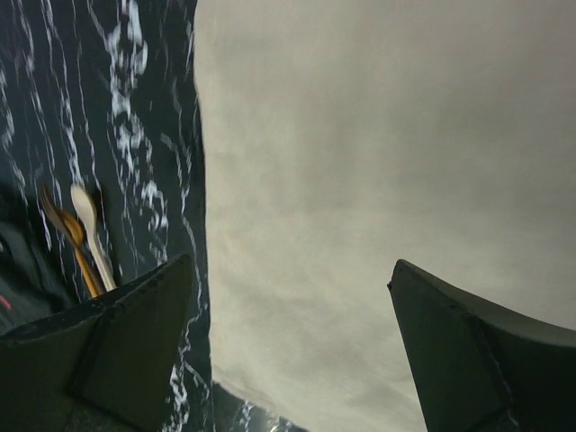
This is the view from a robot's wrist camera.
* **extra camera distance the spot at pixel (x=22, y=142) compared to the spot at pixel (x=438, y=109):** 27.1 cm
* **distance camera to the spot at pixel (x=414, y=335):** 12.0 cm
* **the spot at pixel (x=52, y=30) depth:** 34.1 cm
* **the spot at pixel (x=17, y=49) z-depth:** 38.9 cm
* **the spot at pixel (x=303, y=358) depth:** 25.6 cm
